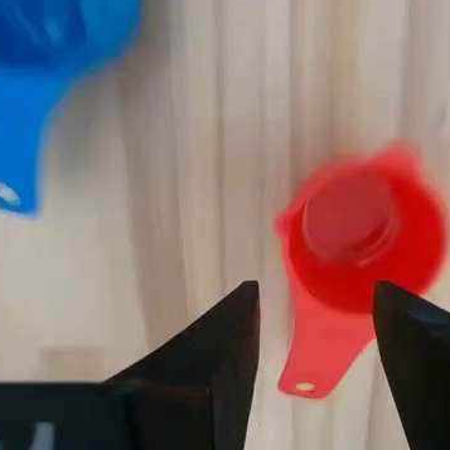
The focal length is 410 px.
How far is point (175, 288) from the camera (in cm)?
24.4
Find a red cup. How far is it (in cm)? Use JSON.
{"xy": [359, 225], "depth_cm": 23.6}
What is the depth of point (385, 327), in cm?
9.6
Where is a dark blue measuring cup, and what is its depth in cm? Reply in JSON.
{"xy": [15, 44], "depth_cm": 17.8}
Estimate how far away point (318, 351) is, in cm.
21.8
